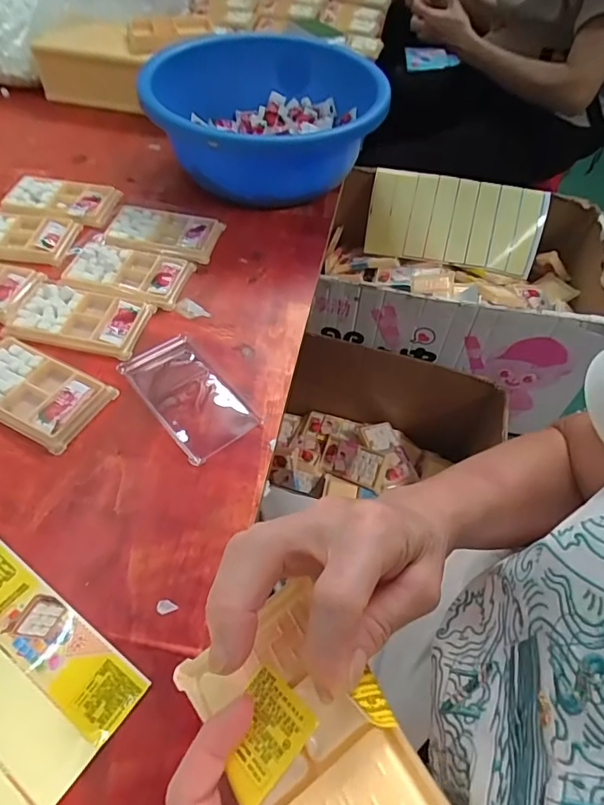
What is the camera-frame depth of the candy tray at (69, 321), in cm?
51.2
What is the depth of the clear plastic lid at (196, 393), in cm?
46.6
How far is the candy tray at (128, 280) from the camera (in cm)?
55.9
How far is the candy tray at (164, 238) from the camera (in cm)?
60.8
